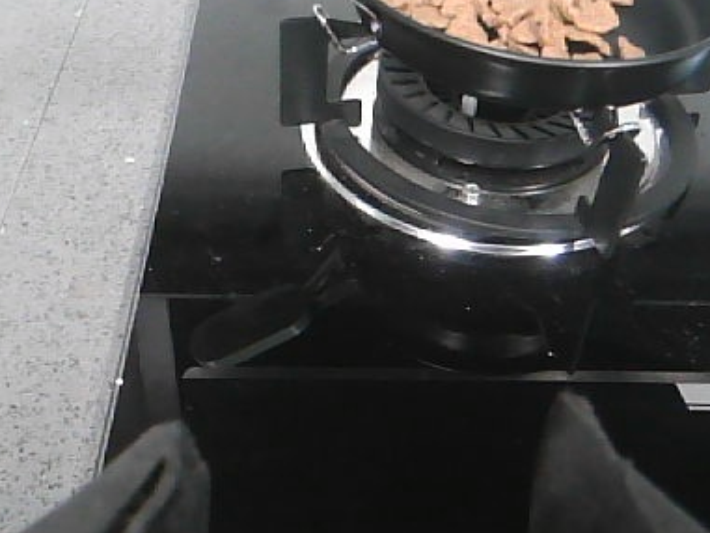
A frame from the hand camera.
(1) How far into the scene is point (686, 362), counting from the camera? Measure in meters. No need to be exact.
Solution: Approximately 0.34 m.
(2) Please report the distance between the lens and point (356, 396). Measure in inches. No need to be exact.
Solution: The depth is 13 in.
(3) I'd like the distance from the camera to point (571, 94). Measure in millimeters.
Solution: 330 mm or so.
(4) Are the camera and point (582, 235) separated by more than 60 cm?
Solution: nope
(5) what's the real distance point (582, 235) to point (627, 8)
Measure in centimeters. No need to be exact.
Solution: Around 11 cm.
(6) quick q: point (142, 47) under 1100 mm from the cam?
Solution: yep
